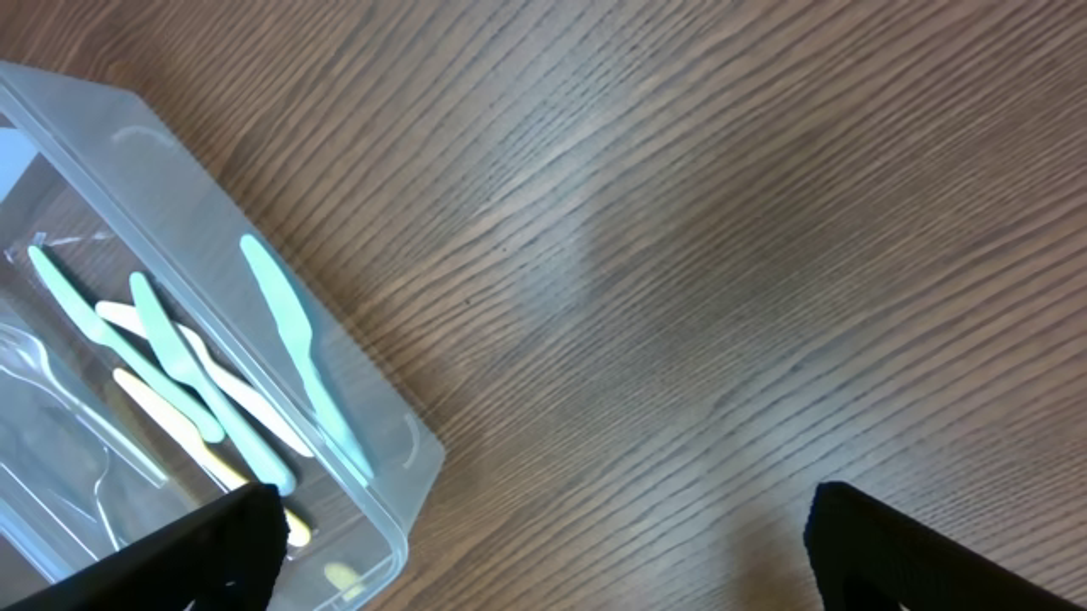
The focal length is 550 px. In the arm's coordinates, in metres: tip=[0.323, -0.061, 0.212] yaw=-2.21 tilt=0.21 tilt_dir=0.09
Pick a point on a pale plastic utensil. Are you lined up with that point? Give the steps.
Pale plastic utensil: pixel (119, 313)
Where the gripper would land: (598, 262)
Gap right in the picture: about -0.311 m
Gap up in the picture: about -0.042 m
Picture right, in the arm's axes = (cos(yaw), sin(yaw)) = (cos(-2.21), sin(-2.21)) = (-0.597, -0.803)
Picture up, in the arm's axes = (-sin(yaw), cos(yaw)) = (0.803, -0.597)
Move = gap right * picture right + gap up * picture up = -0.311 * (-0.597, -0.803) + (-0.042) * (0.803, -0.597) = (0.152, 0.275) m
New position = tip + move = (0.323, -0.061) + (0.152, 0.275) = (0.475, 0.214) m
Distance to move = sqrt(0.152^2 + 0.275^2) = 0.314 m
Lined up (within 0.02 m)? 0.314 >= 0.02, so no
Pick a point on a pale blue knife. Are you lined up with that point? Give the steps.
Pale blue knife: pixel (289, 313)
Where the gripper would land: (598, 262)
Gap right in the picture: about -0.185 m
Gap up in the picture: about -0.034 m
Picture right, in the arm's axes = (cos(yaw), sin(yaw)) = (cos(-2.21), sin(-2.21)) = (-0.597, -0.803)
Picture up, in the arm's axes = (-sin(yaw), cos(yaw)) = (0.803, -0.597)
Move = gap right * picture right + gap up * picture up = -0.185 * (-0.597, -0.803) + (-0.034) * (0.803, -0.597) = (0.083, 0.169) m
New position = tip + move = (0.323, -0.061) + (0.083, 0.169) = (0.406, 0.108) m
Distance to move = sqrt(0.083^2 + 0.169^2) = 0.188 m
Lined up (within 0.02 m)? 0.188 >= 0.02, so no
